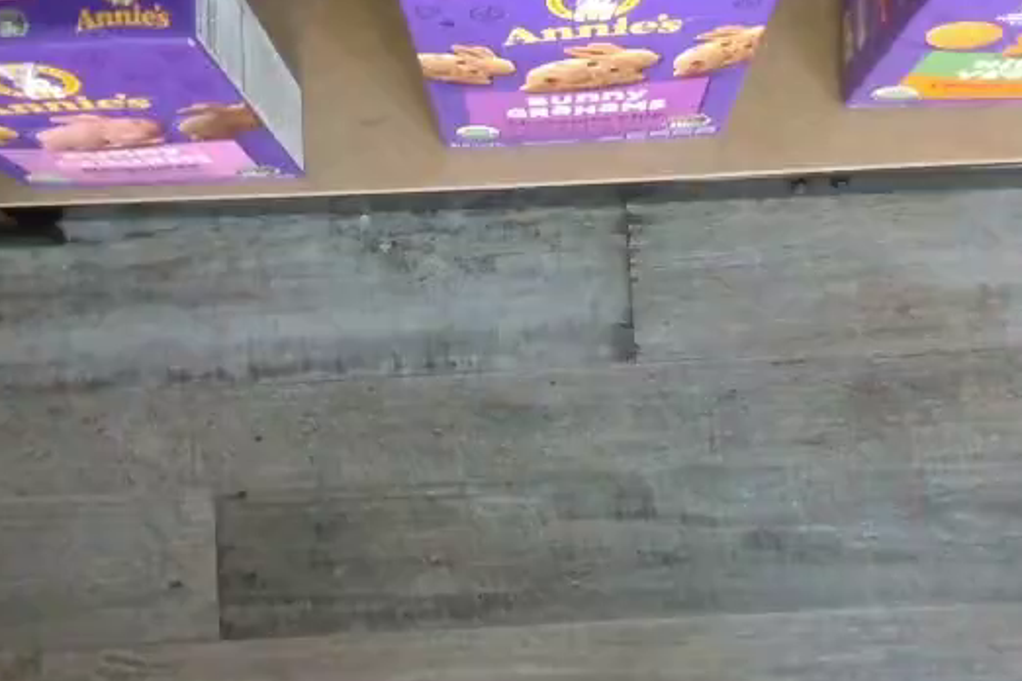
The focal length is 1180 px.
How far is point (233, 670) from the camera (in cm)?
65.9
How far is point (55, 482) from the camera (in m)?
0.669
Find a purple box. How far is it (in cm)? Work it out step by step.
Location: (531, 57)
Edges: (419, 60), (748, 60)
Size in the image = 748 − 419 = 329 px
Actual size ≈ 13.7 cm
Depth = focal length × actual size / size in the image = 1180 × 13.7 / 329 = 49.1 cm
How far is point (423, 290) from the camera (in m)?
0.665
